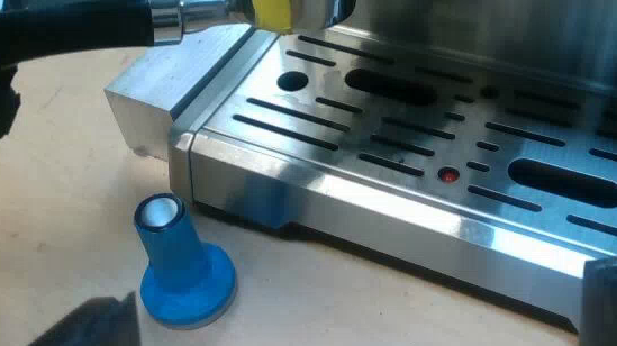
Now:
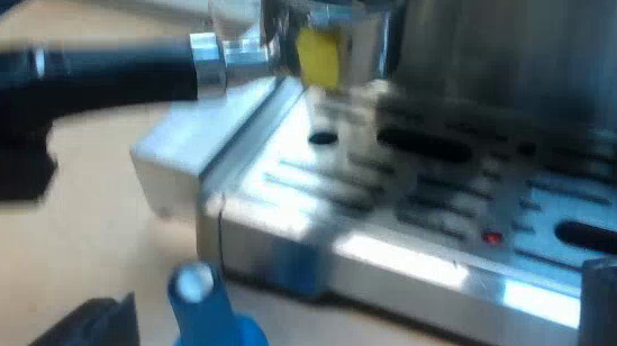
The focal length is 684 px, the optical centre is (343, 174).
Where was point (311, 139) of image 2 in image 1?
[282, 80]
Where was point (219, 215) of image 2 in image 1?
[190, 151]
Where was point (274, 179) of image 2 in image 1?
[244, 118]
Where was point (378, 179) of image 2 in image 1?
[344, 119]
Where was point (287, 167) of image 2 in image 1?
[257, 107]
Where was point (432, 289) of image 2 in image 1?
[390, 222]
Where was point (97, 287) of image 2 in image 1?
[77, 217]
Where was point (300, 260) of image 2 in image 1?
[267, 194]
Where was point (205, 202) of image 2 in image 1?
[176, 139]
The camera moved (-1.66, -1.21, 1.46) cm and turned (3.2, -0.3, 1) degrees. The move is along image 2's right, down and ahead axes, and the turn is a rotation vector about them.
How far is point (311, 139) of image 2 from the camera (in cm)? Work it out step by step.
Match in image 1: (282, 80)
Lens distortion: small
Without the rotation = (282, 80) rotated by (-3.2, 0.3, -1) degrees = (285, 120)
Parallax in x = 285 − 311 = -26 px
Pixels from centre = 285 − 343 = -58 px
Depth = (focal length × move right − pixels from centre × move ahead) ÷ parallax = (684 × (-1.66) − (-58) × 1.46) ÷ (-26) = (-1135.44 − (-84.68)) ÷ (-26) = -1050.76 ÷ (-26) = 40.4 cm
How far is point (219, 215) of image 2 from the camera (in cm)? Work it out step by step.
Match in image 1: (190, 151)
Lens distortion: small
Without the rotation = (190, 151) rotated by (-3.2, 0.3, -1) degrees = (194, 192)
Parallax in x = 194 − 219 = -25 px
Pixels from centre = 194 − 343 = -149 px
Depth = (focal length × move right − pixels from centre × move ahead) ÷ parallax = (684 × (-1.66) − (-149) × 1.46) ÷ (-25) = (-1135.44 − (-217.54)) ÷ (-25) = -917.9 ÷ (-25) = 36.7 cm
